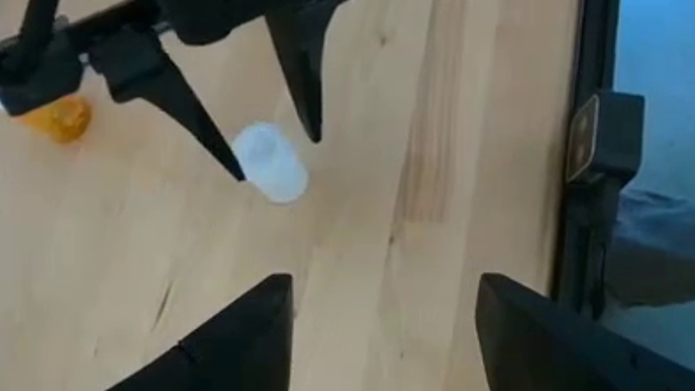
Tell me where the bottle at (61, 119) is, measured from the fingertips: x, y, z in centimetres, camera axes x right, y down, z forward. (-20.2, -8.1, 29.5)
